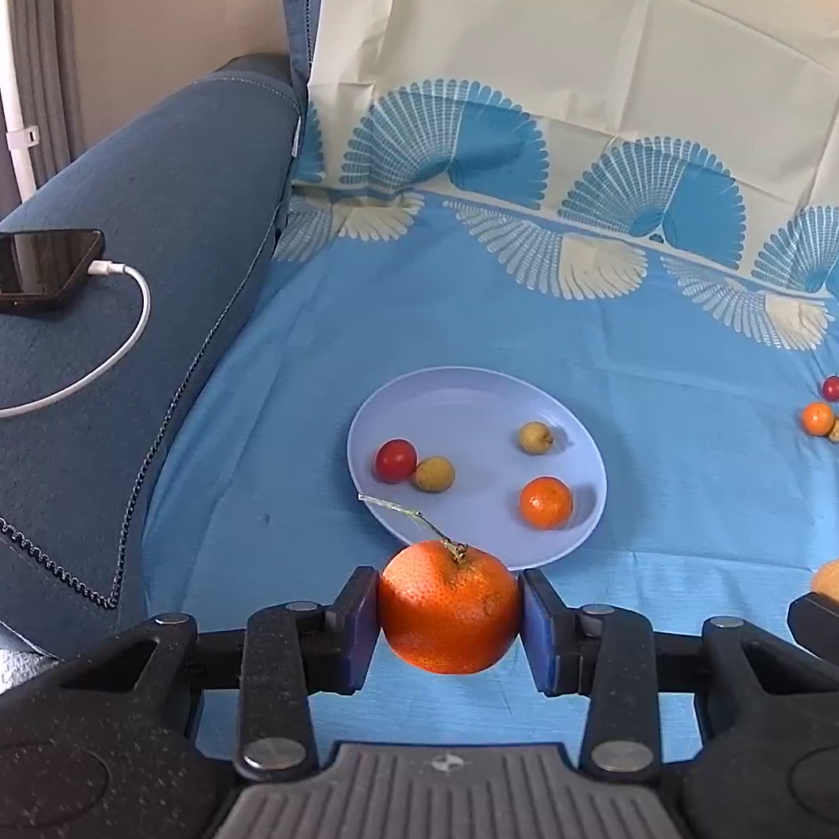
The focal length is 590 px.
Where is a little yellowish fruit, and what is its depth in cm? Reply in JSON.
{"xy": [435, 476], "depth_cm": 41.5}
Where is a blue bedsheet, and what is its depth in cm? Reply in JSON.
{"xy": [727, 504], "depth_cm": 47.0}
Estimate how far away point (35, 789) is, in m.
0.045
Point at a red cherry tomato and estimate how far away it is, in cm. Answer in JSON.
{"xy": [396, 458], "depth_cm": 41.1}
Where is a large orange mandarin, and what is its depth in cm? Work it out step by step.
Pixel: (449, 612)
Edges: (433, 671), (462, 546)
Span in pixels = √((462 - 433)² + (671 - 546)²) = 128 px
True span ≈ 2.9 cm
Distance from the camera = focal length · true span / span in pixels = 590 · 2.9 / 128 = 13.4 cm
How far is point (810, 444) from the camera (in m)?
0.542
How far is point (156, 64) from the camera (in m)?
0.725
